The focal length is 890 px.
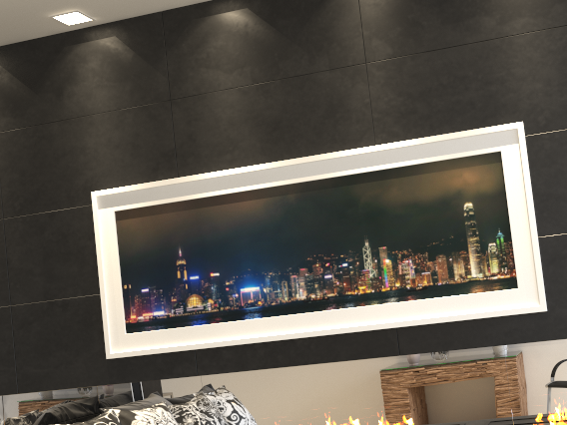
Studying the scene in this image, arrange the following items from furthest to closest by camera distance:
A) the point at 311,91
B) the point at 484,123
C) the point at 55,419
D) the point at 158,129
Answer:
the point at 55,419 → the point at 158,129 → the point at 311,91 → the point at 484,123

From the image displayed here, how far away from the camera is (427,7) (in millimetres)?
3882

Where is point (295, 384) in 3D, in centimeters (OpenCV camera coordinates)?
(6, 85, 435)

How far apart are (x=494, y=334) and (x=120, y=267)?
180 cm

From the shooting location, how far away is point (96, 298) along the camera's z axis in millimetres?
4343

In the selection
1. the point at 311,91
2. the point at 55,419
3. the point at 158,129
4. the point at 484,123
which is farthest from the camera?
the point at 55,419

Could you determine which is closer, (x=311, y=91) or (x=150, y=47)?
(x=311, y=91)

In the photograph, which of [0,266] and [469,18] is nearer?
[469,18]

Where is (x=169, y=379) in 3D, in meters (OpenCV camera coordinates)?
(-0.58, 0.86, 4.59)

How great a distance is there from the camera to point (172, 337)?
4.17 meters

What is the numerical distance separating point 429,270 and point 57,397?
7.29 feet

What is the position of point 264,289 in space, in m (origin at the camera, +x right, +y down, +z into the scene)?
(-0.09, 0.35, 4.04)

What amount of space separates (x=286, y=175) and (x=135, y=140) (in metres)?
0.80

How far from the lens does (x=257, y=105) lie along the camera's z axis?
413 cm

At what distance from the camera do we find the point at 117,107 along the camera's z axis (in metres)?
4.38

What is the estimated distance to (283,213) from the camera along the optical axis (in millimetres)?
4035

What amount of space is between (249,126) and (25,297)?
1418mm

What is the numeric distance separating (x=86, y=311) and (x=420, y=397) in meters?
1.66

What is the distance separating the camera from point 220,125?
13.7ft

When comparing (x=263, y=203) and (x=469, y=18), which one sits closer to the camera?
(x=469, y=18)

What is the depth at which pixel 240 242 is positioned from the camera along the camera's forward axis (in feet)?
13.4

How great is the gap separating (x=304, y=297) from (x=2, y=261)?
160 cm

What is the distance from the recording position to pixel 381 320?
12.5 ft
